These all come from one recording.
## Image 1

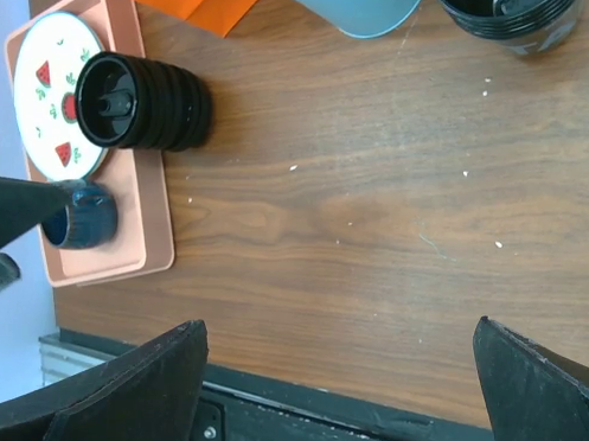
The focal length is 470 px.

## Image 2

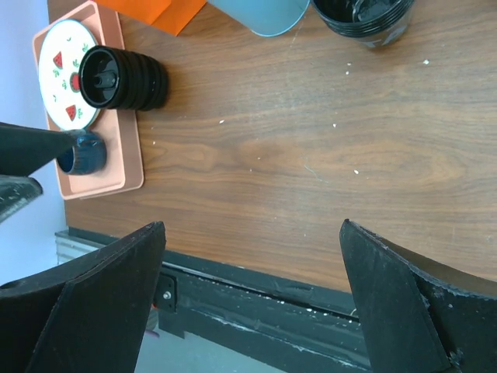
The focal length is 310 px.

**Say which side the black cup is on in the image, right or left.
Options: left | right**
left

